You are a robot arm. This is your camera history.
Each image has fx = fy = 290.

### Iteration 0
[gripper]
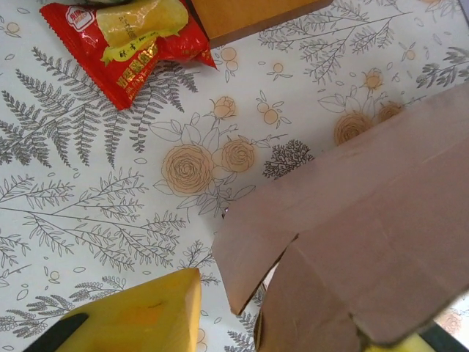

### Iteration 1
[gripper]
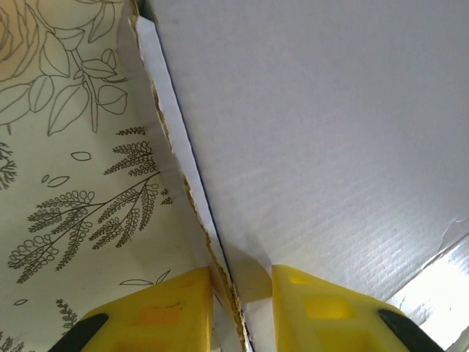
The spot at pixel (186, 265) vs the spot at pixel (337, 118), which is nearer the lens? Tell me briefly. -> The spot at pixel (186, 265) is in front.
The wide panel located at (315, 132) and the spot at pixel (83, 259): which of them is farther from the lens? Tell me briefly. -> The more distant is the wide panel located at (315, 132).
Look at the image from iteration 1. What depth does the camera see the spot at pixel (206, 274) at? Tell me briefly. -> Roughly 85 millimeters.
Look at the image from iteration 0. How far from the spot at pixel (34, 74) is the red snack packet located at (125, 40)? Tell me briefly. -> Looks like 75 millimeters.
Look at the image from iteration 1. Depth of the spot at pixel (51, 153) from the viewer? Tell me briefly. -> Around 86 millimeters.
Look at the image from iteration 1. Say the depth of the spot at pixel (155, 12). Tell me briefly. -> The depth is 92 millimeters.
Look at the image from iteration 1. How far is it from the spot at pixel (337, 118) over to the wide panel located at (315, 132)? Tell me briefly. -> Just about 15 millimeters.
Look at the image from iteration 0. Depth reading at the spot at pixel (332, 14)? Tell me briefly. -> It's 251 millimeters away.
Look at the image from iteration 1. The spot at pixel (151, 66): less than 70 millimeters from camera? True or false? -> false
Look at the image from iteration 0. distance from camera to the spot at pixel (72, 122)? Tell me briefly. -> Around 208 millimeters.
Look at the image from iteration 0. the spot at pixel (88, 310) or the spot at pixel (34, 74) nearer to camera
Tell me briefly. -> The spot at pixel (88, 310) is closest.
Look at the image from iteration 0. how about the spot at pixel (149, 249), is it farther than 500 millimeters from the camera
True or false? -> false
